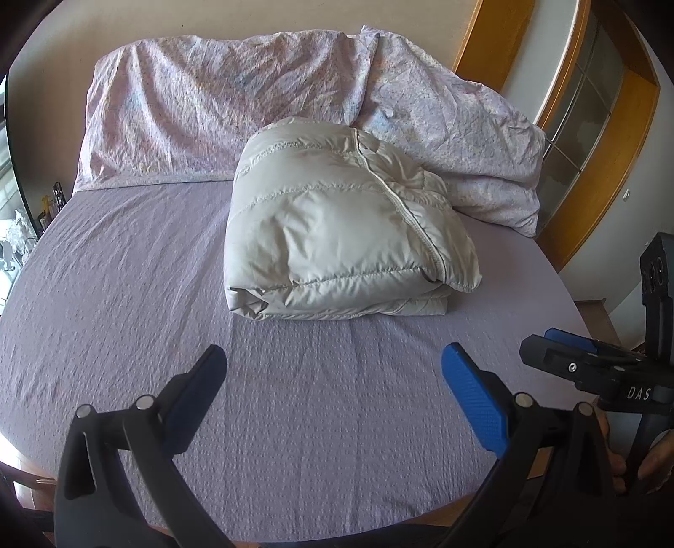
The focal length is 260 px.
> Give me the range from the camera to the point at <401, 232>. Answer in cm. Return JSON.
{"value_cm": 22.6}
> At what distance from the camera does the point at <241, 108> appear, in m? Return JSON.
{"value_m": 0.338}
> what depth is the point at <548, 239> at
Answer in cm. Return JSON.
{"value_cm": 121.8}
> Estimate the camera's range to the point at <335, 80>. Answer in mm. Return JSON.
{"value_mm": 374}
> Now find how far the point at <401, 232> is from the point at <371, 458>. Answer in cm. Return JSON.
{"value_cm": 20.4}
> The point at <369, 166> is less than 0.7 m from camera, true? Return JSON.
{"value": true}
